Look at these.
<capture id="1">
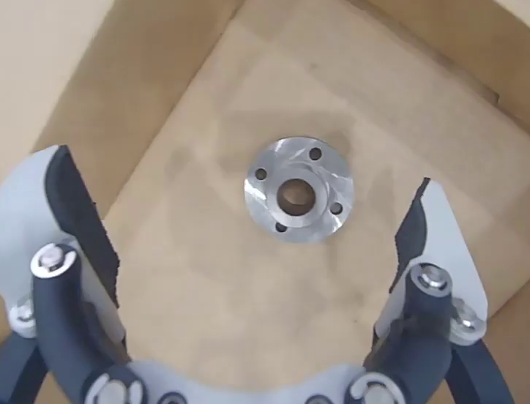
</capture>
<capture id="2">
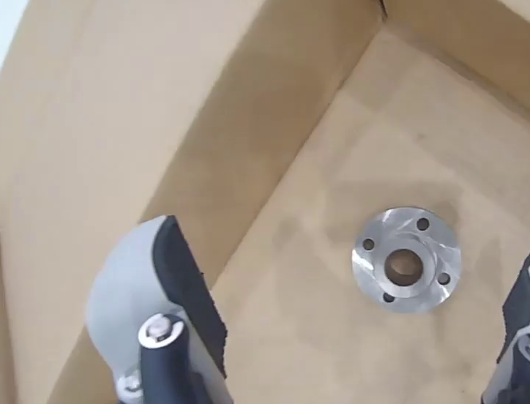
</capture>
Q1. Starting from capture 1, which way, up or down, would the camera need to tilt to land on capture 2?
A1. up

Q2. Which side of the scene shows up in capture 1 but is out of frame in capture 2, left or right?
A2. right

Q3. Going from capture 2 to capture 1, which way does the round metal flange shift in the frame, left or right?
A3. left

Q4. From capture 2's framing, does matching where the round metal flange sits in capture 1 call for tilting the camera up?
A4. no

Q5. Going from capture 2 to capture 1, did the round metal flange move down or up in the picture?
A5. up

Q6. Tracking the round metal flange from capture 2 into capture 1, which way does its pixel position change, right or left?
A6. left

